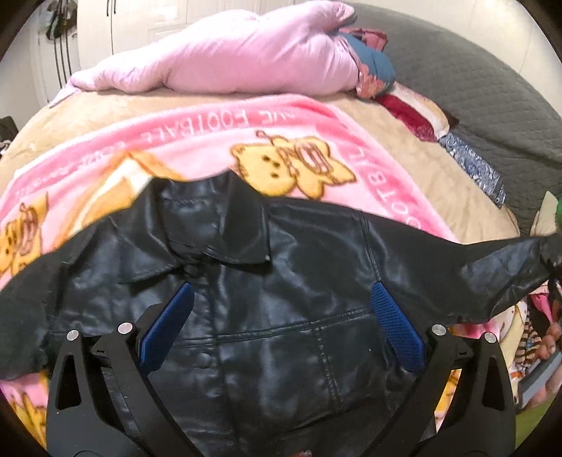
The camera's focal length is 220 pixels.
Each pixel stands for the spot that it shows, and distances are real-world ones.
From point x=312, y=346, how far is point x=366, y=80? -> 35.9 inches
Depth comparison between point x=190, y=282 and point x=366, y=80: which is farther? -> point x=366, y=80
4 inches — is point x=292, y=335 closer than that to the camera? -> no
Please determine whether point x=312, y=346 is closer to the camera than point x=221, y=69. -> yes
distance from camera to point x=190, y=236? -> 9.6 inches
